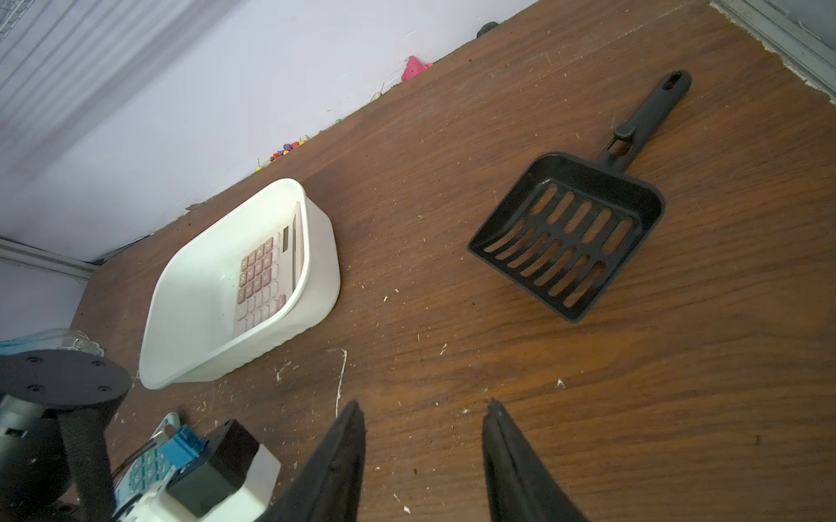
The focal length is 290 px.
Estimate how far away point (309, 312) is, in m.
0.287
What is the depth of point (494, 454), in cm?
8.2
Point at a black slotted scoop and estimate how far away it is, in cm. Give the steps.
Position in the image: (576, 216)
Edge pixels: (521, 285), (688, 73)
Apparent size = √((688 - 521)² + (285 - 73)²) = 270 px
Actual size ≈ 22.0 cm
Depth = focal length × actual size / apparent size = 290 × 22.0 / 270 = 23.6 cm
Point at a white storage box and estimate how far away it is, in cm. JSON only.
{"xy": [193, 296], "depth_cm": 38.5}
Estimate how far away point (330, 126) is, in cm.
46.1
